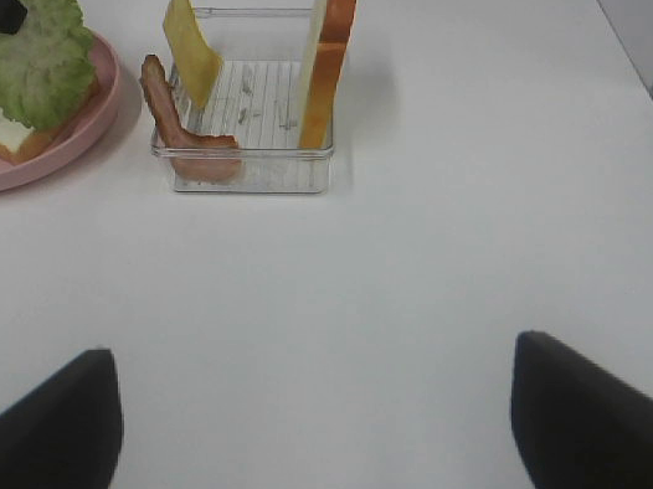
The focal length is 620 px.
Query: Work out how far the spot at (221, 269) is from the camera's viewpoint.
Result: roughly 43.1 centimetres
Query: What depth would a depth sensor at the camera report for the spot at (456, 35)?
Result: roughly 61.1 centimetres
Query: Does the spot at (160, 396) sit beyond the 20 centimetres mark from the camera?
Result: yes
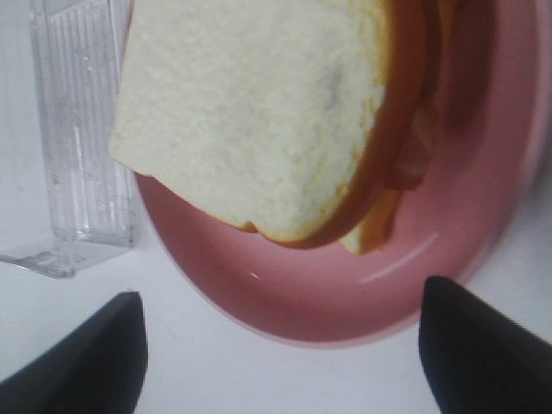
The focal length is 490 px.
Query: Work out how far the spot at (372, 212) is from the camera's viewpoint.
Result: roughly 18.5 centimetres
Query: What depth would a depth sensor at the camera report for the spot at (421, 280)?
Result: roughly 18.3 centimetres
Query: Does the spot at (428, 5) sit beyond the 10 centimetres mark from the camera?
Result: yes
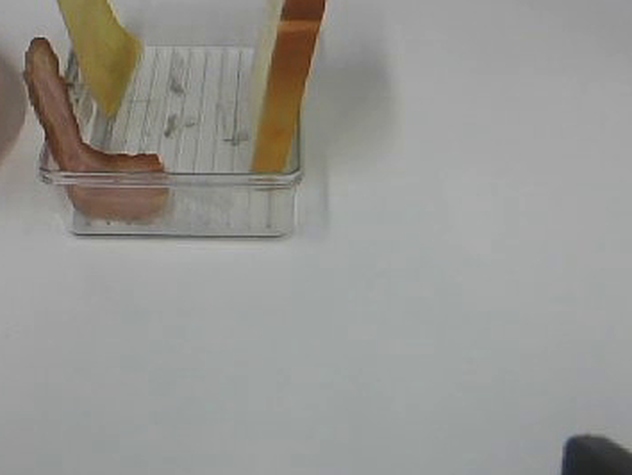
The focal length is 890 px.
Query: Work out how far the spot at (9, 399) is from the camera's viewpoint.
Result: roughly 40.2 centimetres
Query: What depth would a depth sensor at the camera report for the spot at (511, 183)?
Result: roughly 51.2 centimetres
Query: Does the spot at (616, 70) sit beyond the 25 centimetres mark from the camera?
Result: yes
